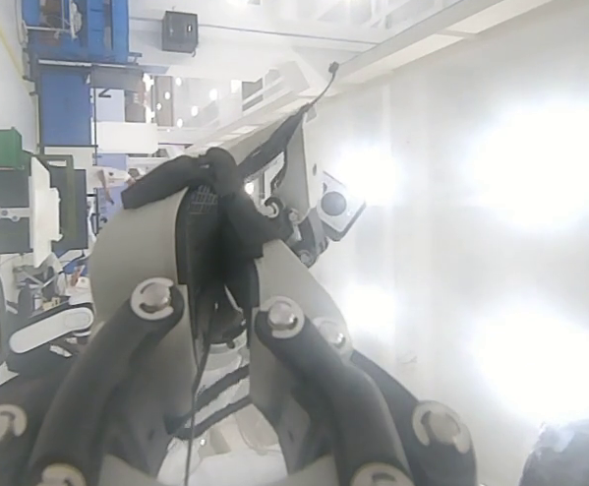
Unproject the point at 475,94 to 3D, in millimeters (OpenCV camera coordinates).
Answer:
(1354, -1173, 3558)

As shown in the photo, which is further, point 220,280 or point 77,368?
point 220,280

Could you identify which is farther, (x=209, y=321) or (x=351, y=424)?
(x=209, y=321)

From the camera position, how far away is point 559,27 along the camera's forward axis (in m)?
2.880

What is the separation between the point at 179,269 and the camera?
0.122 metres

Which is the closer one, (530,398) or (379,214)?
(530,398)

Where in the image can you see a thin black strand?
(303, 111)

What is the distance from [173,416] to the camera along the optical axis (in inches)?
4.16

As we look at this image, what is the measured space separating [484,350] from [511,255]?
820 mm

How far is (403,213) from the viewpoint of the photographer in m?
4.638

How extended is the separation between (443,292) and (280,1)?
4238mm

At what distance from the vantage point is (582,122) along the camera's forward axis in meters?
2.736

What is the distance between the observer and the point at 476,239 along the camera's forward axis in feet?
12.392

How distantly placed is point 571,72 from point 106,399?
11.232 feet

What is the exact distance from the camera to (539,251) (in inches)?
127.90

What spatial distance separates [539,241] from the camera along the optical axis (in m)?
3.250

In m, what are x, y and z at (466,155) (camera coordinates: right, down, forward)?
(1.307, -0.716, 3.657)

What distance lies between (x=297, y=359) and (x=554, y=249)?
3.466 meters
